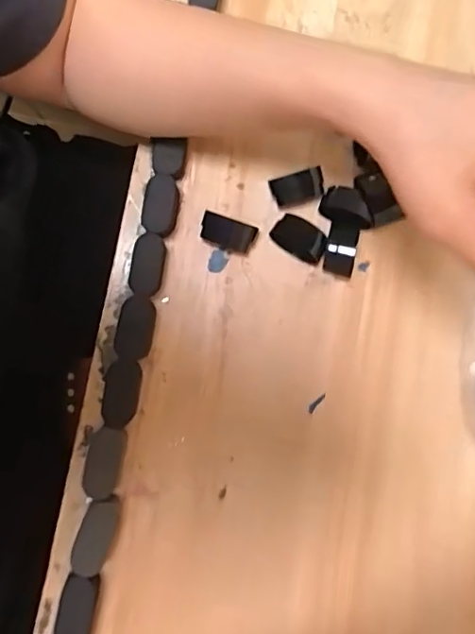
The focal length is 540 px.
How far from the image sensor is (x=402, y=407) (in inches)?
13.02

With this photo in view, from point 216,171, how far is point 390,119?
0.480 ft

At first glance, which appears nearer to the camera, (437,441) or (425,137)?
(425,137)

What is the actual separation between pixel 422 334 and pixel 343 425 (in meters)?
0.07

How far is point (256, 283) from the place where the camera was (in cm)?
33.4

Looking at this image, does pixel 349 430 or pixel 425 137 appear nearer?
pixel 425 137

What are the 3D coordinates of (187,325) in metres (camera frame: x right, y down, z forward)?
(-0.031, 0.003, 0.330)

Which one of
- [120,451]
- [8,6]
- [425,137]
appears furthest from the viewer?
[120,451]

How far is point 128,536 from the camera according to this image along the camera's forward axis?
0.32 metres

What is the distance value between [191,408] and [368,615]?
142 millimetres

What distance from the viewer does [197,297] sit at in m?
0.33

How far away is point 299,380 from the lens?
13.12 inches

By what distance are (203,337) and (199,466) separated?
0.240ft

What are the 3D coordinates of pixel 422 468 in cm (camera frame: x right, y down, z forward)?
(10.5, 8.2, 32.3)

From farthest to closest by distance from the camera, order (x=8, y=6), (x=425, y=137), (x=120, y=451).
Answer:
(x=120, y=451)
(x=8, y=6)
(x=425, y=137)

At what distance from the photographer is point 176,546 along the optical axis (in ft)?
1.05

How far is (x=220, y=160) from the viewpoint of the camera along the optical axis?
33.7cm

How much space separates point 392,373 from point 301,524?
100 millimetres

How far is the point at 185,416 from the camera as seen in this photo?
329 millimetres

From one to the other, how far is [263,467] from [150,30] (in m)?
0.25

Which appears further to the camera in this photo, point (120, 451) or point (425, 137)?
point (120, 451)

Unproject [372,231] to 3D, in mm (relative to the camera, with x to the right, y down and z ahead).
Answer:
(86, -55, 337)

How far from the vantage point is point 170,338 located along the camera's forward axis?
33.0cm
